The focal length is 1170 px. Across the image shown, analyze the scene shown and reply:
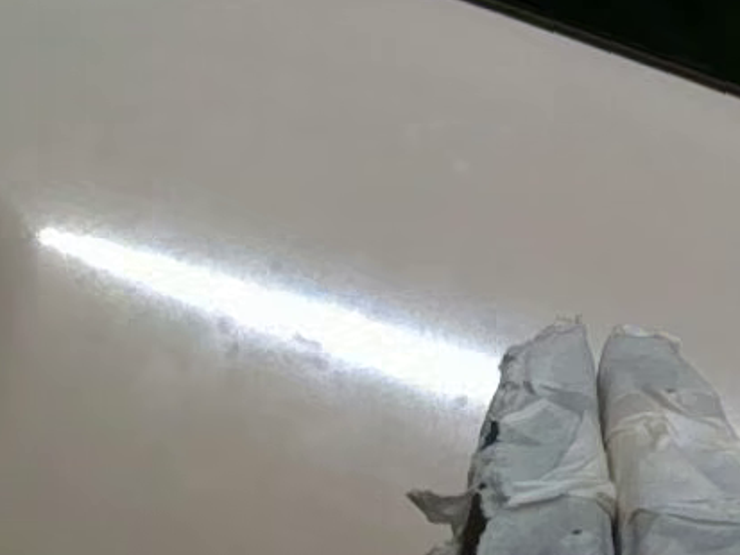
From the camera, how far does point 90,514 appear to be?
1.082 feet

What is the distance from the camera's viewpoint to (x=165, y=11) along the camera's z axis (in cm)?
36.7

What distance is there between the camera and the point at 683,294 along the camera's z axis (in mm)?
349

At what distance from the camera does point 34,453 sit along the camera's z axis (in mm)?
334

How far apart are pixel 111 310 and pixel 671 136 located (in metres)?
0.175

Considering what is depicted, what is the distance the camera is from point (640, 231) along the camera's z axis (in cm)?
35.4

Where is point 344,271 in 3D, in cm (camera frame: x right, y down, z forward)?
(-0.6, -0.1, 34.9)

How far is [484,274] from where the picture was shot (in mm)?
349

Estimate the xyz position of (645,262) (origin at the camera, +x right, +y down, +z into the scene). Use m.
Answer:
(0.084, -0.005, 0.351)

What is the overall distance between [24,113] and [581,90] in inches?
6.47

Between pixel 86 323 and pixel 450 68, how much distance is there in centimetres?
13.1

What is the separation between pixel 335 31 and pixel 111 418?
0.133 metres

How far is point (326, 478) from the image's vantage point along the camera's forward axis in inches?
13.13

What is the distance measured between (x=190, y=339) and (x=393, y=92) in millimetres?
96

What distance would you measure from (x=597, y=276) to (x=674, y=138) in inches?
1.99

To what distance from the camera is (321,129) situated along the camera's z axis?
14.15 inches

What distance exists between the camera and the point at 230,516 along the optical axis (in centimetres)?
33.0

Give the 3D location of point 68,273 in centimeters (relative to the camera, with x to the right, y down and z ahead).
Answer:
(-8.5, 0.0, 34.7)
